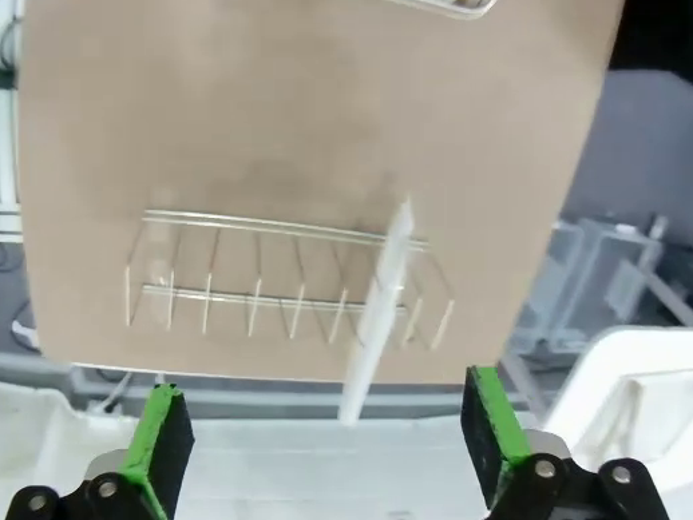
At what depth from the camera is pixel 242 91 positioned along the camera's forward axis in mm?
415

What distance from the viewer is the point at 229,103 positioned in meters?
0.418

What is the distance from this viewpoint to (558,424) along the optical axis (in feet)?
2.493

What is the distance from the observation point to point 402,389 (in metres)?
1.950

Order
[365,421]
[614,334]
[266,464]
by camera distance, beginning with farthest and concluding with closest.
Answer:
[365,421], [266,464], [614,334]

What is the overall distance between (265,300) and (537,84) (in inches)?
14.58

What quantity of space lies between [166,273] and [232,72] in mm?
216

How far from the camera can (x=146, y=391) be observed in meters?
1.683

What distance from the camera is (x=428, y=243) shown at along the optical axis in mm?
530

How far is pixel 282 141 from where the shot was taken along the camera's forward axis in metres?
0.446

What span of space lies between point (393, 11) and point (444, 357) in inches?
16.58

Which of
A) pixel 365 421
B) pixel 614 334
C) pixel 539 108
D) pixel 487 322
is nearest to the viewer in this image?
pixel 539 108

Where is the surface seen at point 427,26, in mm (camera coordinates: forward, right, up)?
(415, 76, 219)

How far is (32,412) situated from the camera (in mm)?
1401

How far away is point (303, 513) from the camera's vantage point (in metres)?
1.435

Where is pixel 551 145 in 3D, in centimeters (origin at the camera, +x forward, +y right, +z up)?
(49.9, 22.8, 12.9)

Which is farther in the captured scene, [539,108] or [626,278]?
[626,278]

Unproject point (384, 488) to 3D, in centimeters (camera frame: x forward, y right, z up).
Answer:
(159.6, 13.9, -81.1)

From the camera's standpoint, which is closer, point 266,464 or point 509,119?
point 509,119

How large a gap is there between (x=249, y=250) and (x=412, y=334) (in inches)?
8.97

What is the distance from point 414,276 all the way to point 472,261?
0.238 ft

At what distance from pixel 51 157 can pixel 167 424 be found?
0.400 meters

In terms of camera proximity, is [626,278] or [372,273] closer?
[372,273]
